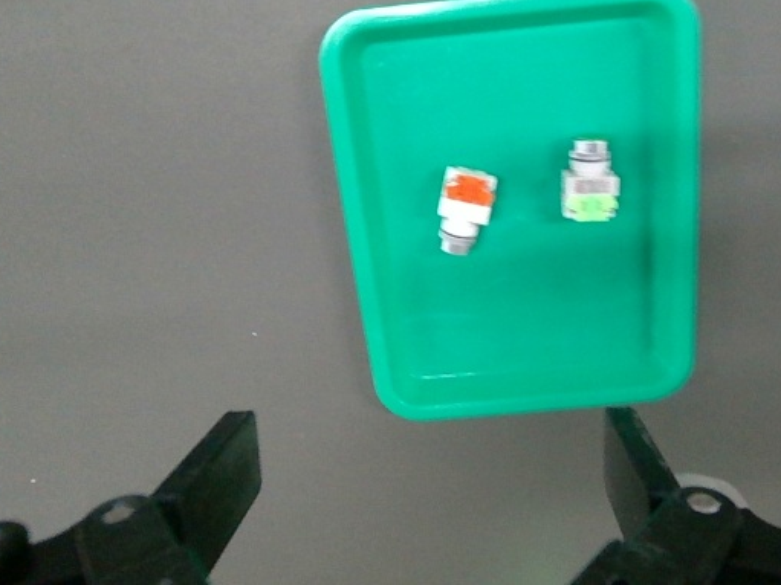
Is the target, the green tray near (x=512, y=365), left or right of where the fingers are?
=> To line up with the green tray near (x=512, y=365), the gripper must shift right.
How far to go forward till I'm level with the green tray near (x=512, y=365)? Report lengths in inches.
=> The fingertips would draw even with the green tray near (x=512, y=365) after a forward move of 13.6 inches.
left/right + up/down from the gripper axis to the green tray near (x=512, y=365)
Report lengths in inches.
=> Aligning the claw with the green tray near (x=512, y=365) in the gripper's frame takes 1.8 inches right and 3.6 inches down.
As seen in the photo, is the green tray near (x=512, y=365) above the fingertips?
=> Yes.
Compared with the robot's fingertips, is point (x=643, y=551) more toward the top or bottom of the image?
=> Point (x=643, y=551) is nearer the bottom of the image than the robot's fingertips.
